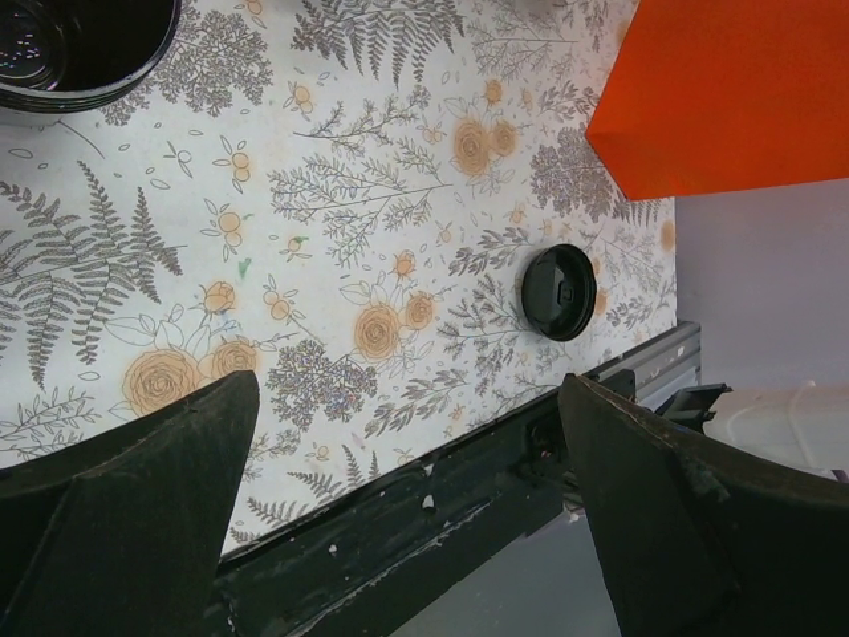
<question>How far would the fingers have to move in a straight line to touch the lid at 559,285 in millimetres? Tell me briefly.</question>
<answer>Estimated at 384 mm.</answer>
